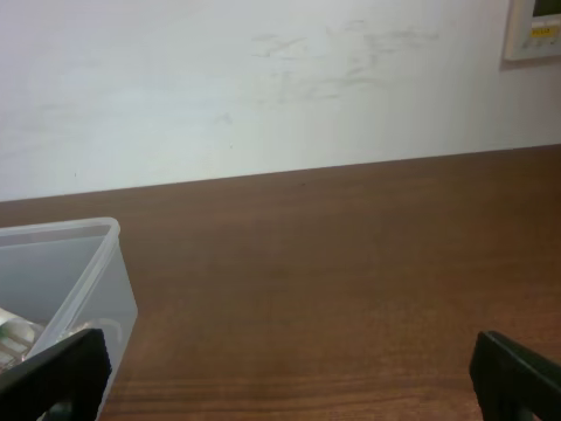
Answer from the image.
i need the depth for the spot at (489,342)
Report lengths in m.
0.087
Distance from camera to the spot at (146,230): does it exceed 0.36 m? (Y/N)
Y
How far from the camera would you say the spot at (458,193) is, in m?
0.501
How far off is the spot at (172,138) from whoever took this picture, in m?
0.602
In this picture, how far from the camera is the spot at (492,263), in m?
0.371
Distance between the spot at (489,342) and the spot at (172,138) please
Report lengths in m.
0.578
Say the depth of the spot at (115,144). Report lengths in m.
0.606
